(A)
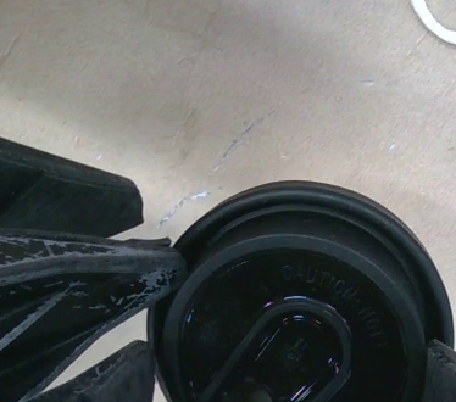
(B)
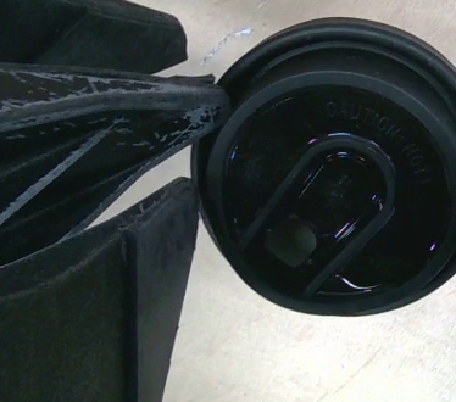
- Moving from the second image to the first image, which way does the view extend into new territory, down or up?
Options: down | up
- up
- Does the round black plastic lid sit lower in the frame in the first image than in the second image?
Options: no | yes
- yes
